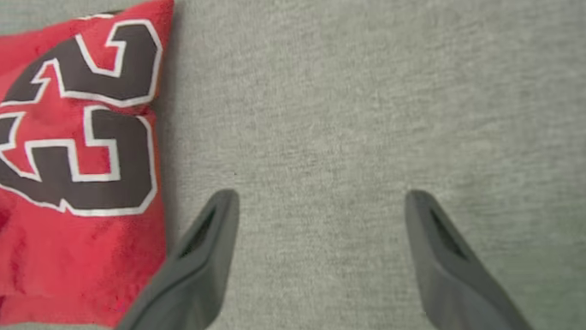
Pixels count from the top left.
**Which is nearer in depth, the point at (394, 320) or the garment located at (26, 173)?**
Should be the point at (394, 320).

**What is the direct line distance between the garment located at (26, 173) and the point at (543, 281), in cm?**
Just about 18.7 centimetres.

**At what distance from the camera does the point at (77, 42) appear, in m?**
Approximately 0.185 metres.

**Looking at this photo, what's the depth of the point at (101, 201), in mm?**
Close to 163 millimetres.

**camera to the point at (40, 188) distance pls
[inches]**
6.6 inches from the camera.

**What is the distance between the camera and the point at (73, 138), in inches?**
6.4 inches or so.

